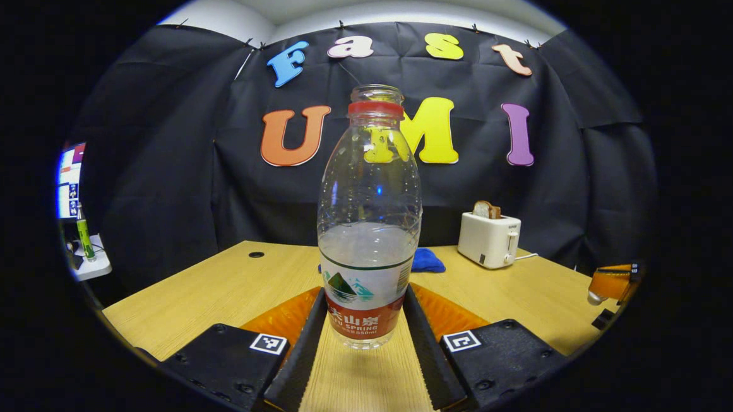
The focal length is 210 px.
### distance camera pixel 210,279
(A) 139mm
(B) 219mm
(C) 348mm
C

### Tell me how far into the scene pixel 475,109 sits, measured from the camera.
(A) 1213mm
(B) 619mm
B

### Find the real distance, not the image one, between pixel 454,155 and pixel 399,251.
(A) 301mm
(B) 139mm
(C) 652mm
C

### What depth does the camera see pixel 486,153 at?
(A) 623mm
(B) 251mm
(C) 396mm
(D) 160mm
A

